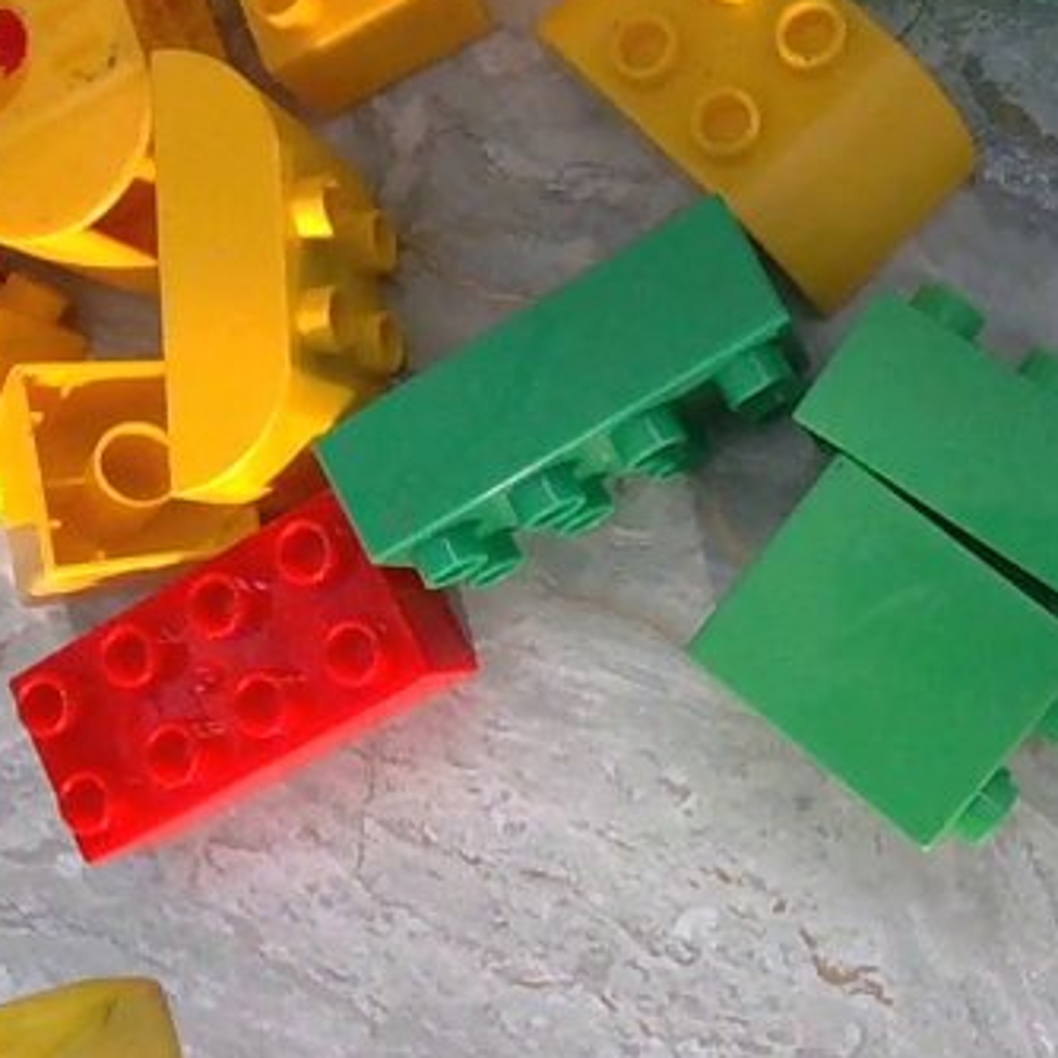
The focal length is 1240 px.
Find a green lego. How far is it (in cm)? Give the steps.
Location: (597, 388)
Edges: (362, 540), (771, 287)
Size in the image = sqrt((771 - 362)^2 + (540 - 287)^2) = 481 px
Physical size: about 6.3 cm
Distance from the camera = focal length * physical size / size in the image = 1240 * 6.3 / 481 = 16.2 cm
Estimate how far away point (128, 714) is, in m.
0.186
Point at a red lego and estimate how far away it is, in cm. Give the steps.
Location: (289, 644)
Edges: (180, 580), (287, 767)
Size in the image = sqrt((287 - 180)^2 + (767 - 580)^2) = 215 px
Physical size: about 3.1 cm
Distance from the camera = focal length * physical size / size in the image = 1240 * 3.1 / 215 = 17.9 cm
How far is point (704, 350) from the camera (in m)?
0.155
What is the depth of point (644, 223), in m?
0.191
